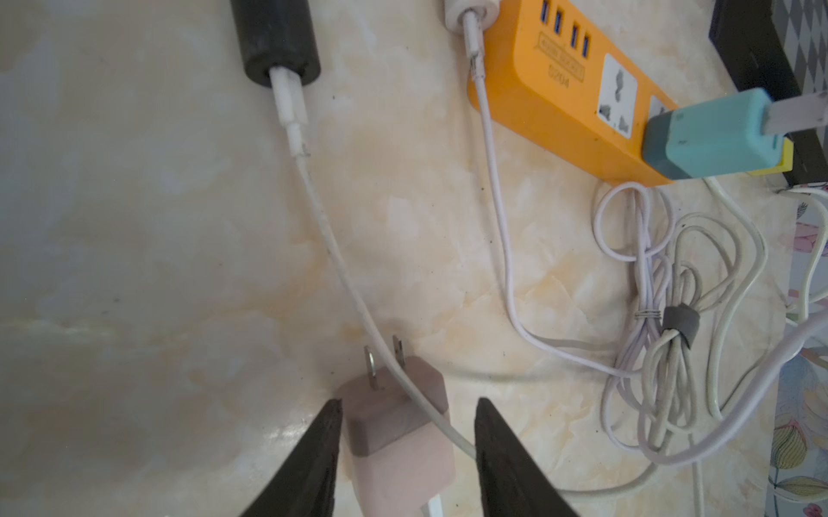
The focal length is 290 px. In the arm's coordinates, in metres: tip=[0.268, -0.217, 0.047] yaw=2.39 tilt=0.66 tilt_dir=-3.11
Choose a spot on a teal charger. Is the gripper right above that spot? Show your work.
Teal charger: at (703, 141)
Where the gripper would land: (395, 399)
Offset right in the picture ≈ 0.156 m
Offset up in the picture ≈ 0.099 m
Picture right, in the arm's axes = (cos(yaw), sin(yaw)) = (cos(2.39), sin(2.39)) = (-0.731, 0.683)
Picture up, in the arm's axes = (-sin(yaw), cos(yaw)) = (-0.683, -0.731)
Move = offset right × picture right + offset up × picture up = 0.156 × (-0.731, 0.683) + 0.099 × (-0.683, -0.731) = (-0.182, 0.034) m
Goal = tip + move = (0.268, -0.217) + (-0.182, 0.034) = (0.086, -0.183) m
Distance to move = √((-0.182)² + 0.034²) = 0.185 m
Lined up (within 0.02 m)? 0.185 ≥ 0.02, so no
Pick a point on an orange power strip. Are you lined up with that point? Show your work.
Orange power strip: at (570, 94)
Where the gripper would land: (395, 399)
Offset right in the picture ≈ 0.091 m
Offset up in the picture ≈ 0.119 m
Picture right, in the arm's axes = (cos(yaw), sin(yaw)) = (cos(2.39), sin(2.39)) = (-0.731, 0.683)
Picture up, in the arm's axes = (-sin(yaw), cos(yaw)) = (-0.683, -0.731)
Move = offset right × picture right + offset up × picture up = 0.091 × (-0.731, 0.683) + 0.119 × (-0.683, -0.731) = (-0.148, -0.025) m
Goal = tip + move = (0.268, -0.217) + (-0.148, -0.025) = (0.120, -0.242) m
Distance to move = √((-0.148)² + (-0.025)²) = 0.150 m
Lined up (within 0.02 m)? 0.150 ≥ 0.02, so no
